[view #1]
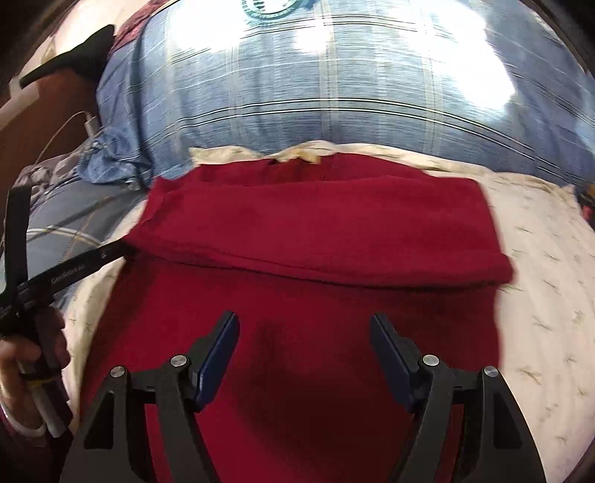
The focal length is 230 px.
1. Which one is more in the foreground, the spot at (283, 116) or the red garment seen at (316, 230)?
the red garment seen at (316, 230)
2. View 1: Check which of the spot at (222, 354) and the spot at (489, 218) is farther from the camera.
the spot at (489, 218)
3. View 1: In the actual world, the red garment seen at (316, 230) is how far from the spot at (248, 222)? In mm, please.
61 mm
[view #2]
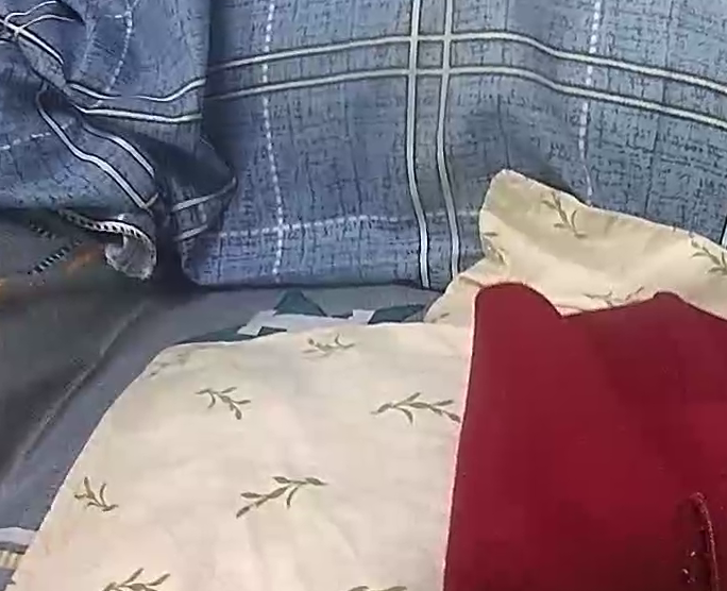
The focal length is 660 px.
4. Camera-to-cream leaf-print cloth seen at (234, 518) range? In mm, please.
184 mm
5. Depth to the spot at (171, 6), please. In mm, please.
300 mm
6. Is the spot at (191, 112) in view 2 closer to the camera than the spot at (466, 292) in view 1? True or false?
false
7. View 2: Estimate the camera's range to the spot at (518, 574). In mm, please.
121 mm
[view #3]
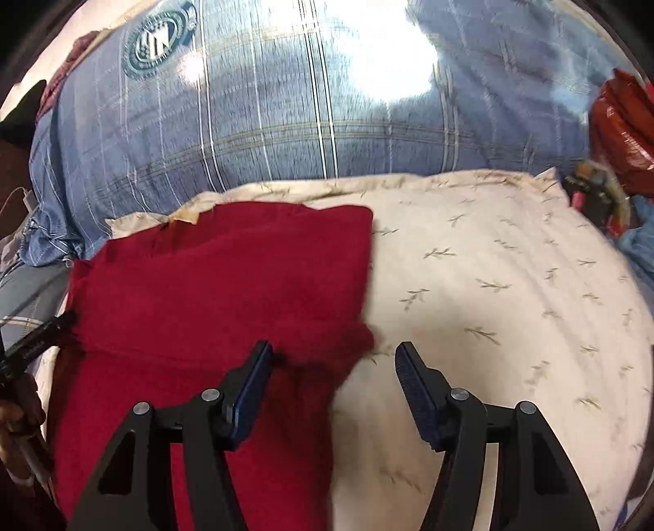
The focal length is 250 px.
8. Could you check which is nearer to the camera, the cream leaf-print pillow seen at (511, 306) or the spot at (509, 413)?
the spot at (509, 413)
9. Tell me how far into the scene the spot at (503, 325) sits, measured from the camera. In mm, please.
137 mm
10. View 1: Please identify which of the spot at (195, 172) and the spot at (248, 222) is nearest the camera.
the spot at (248, 222)
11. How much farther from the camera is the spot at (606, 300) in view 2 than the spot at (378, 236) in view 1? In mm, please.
112 mm
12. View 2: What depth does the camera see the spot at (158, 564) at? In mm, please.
175 mm
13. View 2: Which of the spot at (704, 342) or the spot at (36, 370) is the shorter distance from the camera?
the spot at (704, 342)
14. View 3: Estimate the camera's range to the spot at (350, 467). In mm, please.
98 mm
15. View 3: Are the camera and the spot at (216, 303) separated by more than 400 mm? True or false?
false
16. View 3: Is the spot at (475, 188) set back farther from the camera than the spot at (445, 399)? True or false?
true
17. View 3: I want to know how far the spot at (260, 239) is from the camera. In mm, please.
196 mm
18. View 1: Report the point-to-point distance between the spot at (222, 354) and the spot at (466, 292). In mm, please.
155 mm
